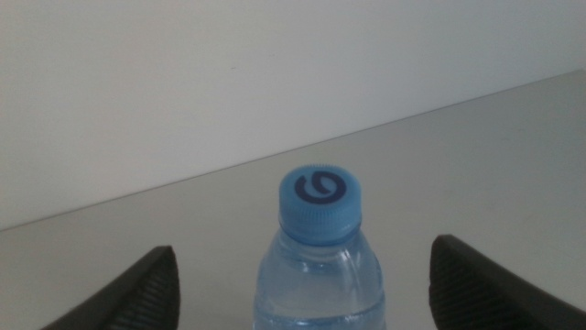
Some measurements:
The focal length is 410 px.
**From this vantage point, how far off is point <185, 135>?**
It's about 41.6 cm away.

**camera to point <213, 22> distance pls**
36.3 cm.

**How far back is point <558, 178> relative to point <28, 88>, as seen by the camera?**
The gap is 9.5 cm.

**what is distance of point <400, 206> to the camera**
Approximately 39.8 cm.

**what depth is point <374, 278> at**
About 33.1 cm.

